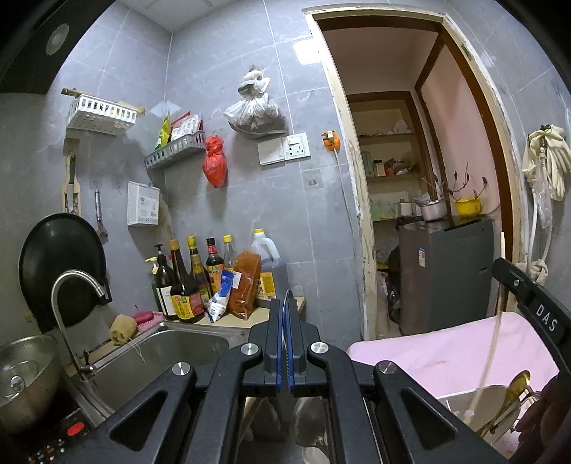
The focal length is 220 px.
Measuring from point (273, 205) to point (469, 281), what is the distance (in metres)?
1.13

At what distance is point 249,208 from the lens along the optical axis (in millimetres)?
751

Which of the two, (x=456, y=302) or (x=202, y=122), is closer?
(x=202, y=122)

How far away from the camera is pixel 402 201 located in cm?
174.2

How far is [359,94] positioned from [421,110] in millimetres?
599

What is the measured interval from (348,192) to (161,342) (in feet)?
2.51

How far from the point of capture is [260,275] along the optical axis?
67.1cm

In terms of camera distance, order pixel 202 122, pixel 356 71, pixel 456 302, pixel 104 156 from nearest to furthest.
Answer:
pixel 104 156 → pixel 202 122 → pixel 456 302 → pixel 356 71

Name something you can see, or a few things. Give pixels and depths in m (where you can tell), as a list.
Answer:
- pink cloth (446, 350): 0.292 m
- metal container (492, 400)

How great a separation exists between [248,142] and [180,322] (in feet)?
2.16

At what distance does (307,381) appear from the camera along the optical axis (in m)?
0.07

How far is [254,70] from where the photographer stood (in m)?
0.60

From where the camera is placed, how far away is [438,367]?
0.26 metres

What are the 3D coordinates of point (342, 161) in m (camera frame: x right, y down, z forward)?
(0.191, -0.279, 0.646)

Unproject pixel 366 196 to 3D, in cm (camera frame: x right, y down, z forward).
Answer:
(27.6, -17.0, 66.9)

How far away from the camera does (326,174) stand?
66.5 centimetres

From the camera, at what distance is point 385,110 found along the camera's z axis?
167.3 cm

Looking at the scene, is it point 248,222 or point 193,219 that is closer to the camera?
point 248,222
